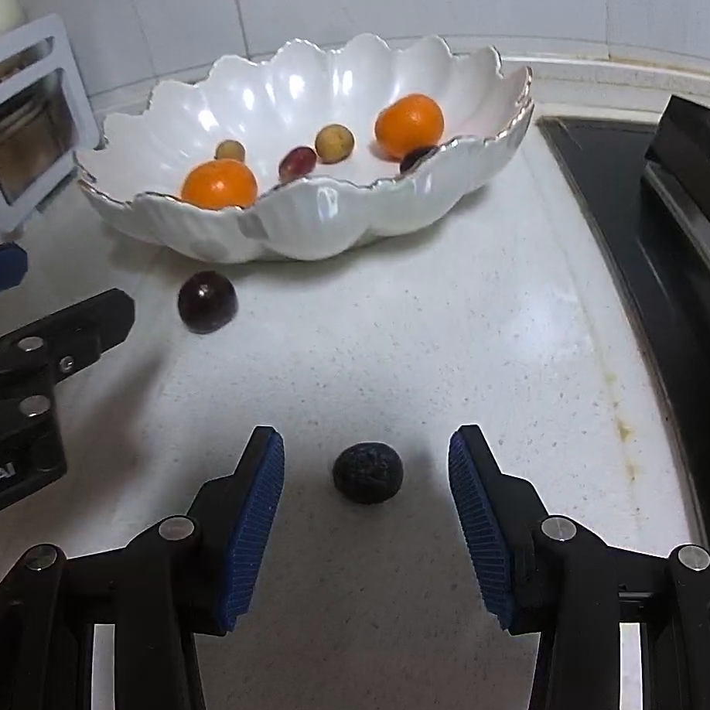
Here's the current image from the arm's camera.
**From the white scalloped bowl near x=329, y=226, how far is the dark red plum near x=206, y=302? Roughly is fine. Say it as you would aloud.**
seven centimetres

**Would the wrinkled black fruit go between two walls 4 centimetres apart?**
yes

